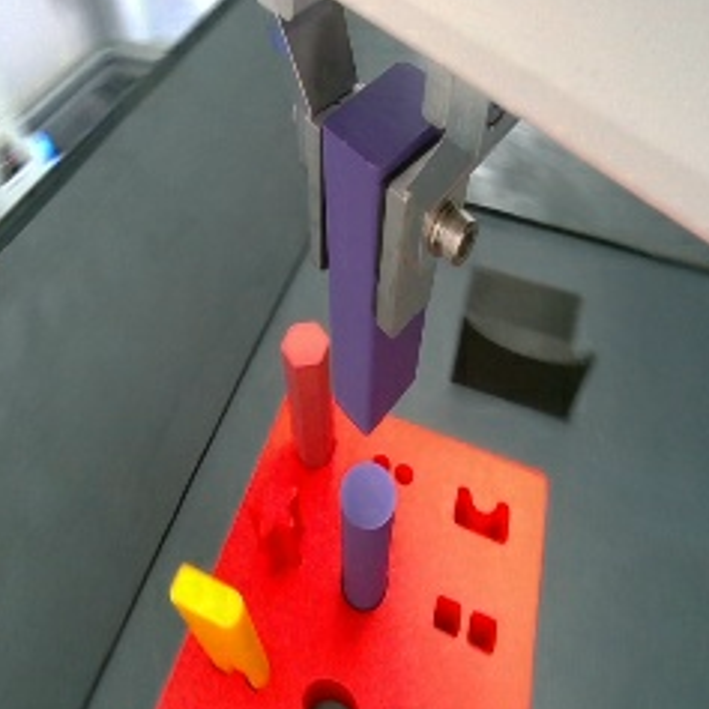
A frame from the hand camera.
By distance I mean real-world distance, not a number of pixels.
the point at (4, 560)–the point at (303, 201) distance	16.7 inches
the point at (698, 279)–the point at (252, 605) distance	23.0 inches
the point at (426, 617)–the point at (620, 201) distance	18.9 inches
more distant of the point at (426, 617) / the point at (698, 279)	the point at (698, 279)
